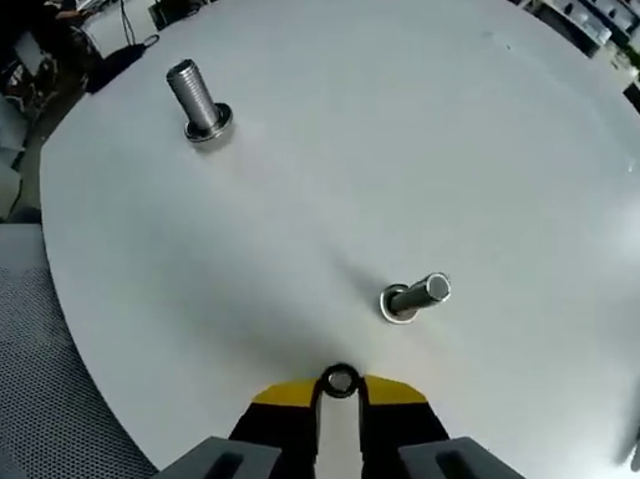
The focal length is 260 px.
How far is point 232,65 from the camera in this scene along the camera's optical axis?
0.667ft

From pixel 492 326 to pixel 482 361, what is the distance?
2.0 cm

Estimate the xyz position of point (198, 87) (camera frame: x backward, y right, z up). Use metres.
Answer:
(-0.122, -0.070, 0.089)

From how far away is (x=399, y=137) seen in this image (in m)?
0.160

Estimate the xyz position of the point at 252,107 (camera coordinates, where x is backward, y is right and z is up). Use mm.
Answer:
(-176, -51, 100)

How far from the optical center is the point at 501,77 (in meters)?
0.194

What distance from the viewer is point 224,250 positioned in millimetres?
138

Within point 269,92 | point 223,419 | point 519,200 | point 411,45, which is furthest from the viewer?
point 411,45

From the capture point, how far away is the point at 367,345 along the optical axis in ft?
0.389

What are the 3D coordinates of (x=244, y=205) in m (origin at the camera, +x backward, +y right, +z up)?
(-0.147, -0.043, 0.020)

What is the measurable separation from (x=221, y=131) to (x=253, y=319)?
0.118 meters

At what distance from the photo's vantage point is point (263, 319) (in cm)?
12.5

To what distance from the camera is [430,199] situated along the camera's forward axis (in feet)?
0.470

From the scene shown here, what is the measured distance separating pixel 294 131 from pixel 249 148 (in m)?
0.031

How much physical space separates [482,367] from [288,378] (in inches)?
4.07

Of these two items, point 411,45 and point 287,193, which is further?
point 411,45

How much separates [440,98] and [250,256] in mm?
185

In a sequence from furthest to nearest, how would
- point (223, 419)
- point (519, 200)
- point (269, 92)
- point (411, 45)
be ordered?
point (411, 45) > point (269, 92) > point (519, 200) > point (223, 419)

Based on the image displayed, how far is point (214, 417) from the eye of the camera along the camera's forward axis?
10.8 centimetres

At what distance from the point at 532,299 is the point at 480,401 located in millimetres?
70

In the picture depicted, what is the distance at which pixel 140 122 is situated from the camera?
0.616 ft

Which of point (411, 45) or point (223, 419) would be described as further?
point (411, 45)
